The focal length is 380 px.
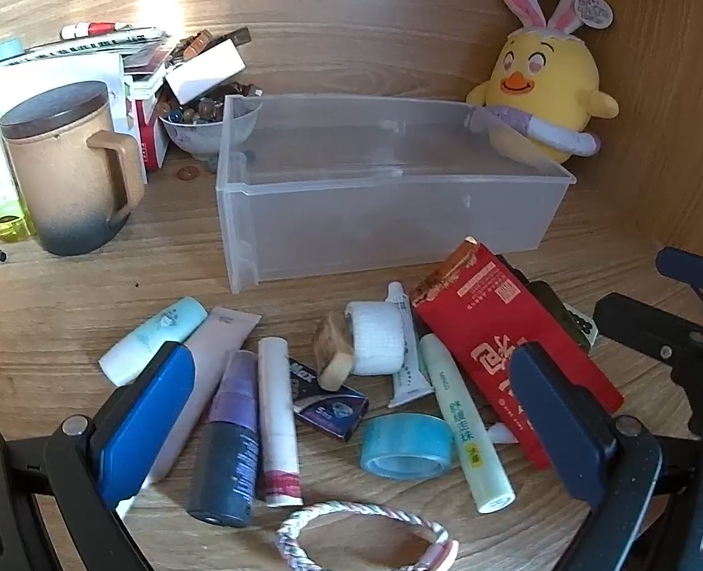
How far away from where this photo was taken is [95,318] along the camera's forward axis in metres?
0.203

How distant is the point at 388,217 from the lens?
0.750 feet

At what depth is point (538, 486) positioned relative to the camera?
0.521 feet

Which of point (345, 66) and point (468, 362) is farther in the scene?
point (345, 66)

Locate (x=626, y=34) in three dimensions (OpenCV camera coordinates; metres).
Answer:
(0.337, -0.288, 0.289)

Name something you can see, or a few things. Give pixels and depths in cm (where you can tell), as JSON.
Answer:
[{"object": "lidded brown mug", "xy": [67, 165], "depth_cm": 18.7}, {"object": "pale green tube", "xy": [466, 424], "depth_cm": 15.7}, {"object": "white gauze roll", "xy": [376, 339], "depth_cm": 18.1}, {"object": "dark spray bottle", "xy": [228, 449], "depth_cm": 14.2}, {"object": "braided bracelet", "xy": [365, 547]}, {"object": "yellow plush chick", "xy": [544, 98], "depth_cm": 33.6}]

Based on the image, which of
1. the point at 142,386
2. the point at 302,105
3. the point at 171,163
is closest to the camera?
the point at 142,386

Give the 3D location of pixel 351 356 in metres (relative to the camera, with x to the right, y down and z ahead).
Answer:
(0.000, 0.033, 0.177)

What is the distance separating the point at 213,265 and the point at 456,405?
18.1 centimetres

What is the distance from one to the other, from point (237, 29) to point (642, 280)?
0.466 m

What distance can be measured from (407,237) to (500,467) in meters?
0.157

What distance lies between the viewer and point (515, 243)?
28.7 cm

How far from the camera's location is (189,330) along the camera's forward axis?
201 mm

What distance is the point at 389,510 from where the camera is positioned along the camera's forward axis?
14.3 centimetres

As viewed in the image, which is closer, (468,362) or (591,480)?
(591,480)

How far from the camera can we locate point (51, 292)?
0.687 ft

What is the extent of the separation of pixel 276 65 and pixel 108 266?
28.8 centimetres

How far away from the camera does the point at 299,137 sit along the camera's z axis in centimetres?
32.8
